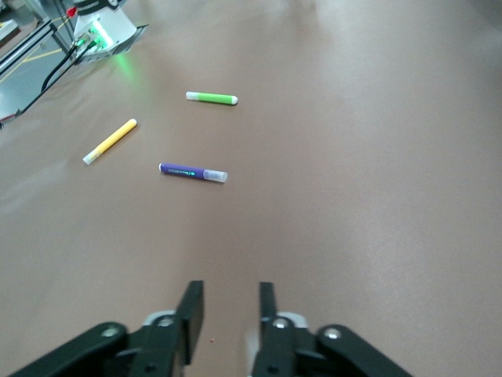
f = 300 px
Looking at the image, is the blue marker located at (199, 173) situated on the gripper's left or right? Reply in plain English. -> Measured against the claw, the blue marker located at (199, 173) lies left.
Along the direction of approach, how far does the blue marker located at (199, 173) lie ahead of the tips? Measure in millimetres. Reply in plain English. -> To be level with the blue marker located at (199, 173), the gripper must still advance 319 mm.
